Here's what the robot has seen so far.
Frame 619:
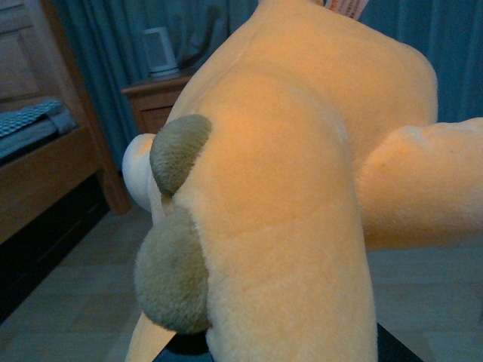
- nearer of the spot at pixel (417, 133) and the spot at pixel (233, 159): the spot at pixel (233, 159)
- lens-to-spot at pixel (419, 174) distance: 93 mm
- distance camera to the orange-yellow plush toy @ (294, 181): 64 mm
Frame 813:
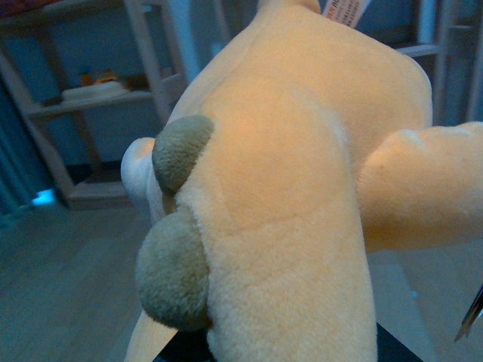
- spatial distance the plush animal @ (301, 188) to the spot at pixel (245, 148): 15 mm
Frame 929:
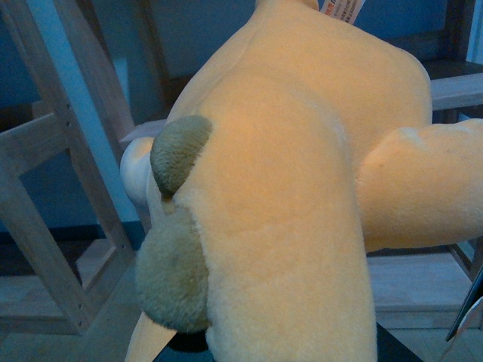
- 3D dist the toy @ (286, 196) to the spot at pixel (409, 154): 60 mm
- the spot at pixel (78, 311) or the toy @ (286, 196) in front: the toy @ (286, 196)
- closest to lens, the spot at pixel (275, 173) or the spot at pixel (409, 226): the spot at pixel (275, 173)
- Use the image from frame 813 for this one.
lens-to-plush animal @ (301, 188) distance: 67 mm
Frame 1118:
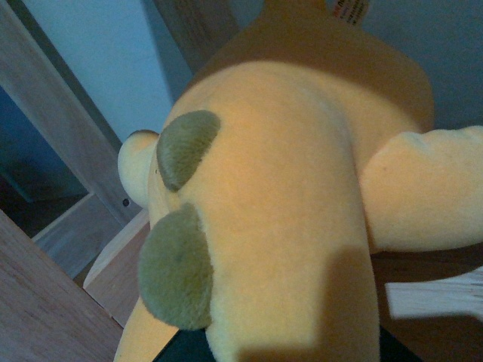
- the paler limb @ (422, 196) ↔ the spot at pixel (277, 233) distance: 56 mm
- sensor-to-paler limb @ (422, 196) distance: 92 mm
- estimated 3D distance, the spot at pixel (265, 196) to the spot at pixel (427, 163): 60 mm
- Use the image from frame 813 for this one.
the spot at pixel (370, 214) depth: 99 mm
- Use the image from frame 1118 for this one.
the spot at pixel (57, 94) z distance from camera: 408 mm
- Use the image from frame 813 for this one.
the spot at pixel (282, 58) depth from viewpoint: 102 mm
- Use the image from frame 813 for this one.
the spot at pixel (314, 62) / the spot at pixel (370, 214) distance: 55 mm
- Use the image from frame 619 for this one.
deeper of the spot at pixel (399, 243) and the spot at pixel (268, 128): the spot at pixel (399, 243)
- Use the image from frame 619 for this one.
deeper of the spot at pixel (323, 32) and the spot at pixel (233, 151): the spot at pixel (323, 32)
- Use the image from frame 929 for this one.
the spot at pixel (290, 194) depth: 66 mm
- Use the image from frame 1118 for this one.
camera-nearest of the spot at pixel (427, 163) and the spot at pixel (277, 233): the spot at pixel (277, 233)
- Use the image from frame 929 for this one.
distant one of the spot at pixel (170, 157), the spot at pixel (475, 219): the spot at pixel (475, 219)
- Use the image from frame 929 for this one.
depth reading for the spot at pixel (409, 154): 101 mm
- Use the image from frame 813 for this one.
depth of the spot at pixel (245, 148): 66 mm
